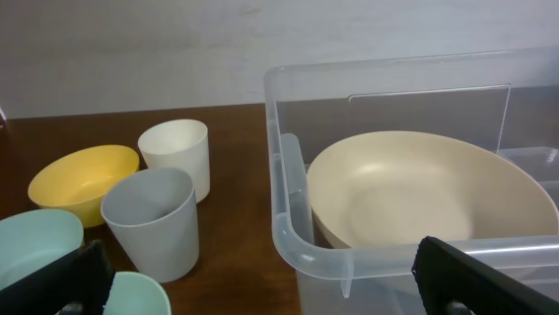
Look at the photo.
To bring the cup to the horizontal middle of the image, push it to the right.
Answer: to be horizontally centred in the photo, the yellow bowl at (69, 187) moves right.
